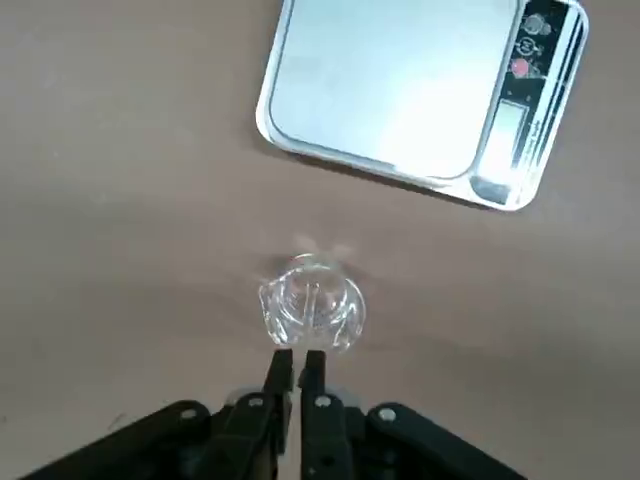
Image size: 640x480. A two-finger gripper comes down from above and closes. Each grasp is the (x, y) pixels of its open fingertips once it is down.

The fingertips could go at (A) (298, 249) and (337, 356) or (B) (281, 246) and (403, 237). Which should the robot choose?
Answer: A

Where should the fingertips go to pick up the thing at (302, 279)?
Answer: [[252, 309], [372, 303]]

